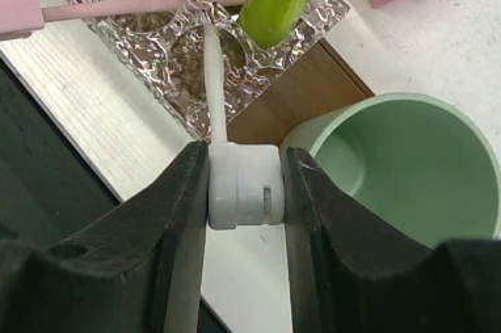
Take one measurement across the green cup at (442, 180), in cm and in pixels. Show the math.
Real span ≈ 8.1 cm
Opposite edges: (342, 109), (500, 222)
Span in pixels = √((500 − 342)² + (222 − 109)²) = 194 px
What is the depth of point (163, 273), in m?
0.07
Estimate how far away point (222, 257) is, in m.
0.35
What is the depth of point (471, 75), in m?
0.37
